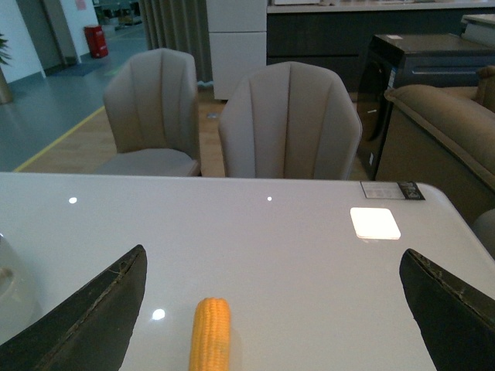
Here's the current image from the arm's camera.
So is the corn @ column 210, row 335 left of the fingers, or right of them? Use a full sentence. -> The side of the gripper that the corn @ column 210, row 335 is on is the left.
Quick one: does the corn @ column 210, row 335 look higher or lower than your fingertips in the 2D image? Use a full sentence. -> The corn @ column 210, row 335 is lower in the 2D image.
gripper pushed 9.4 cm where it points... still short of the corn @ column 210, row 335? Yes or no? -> yes
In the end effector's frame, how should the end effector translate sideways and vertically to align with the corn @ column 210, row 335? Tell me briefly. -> Move the gripper 5.5 cm left and 28.2 cm down.
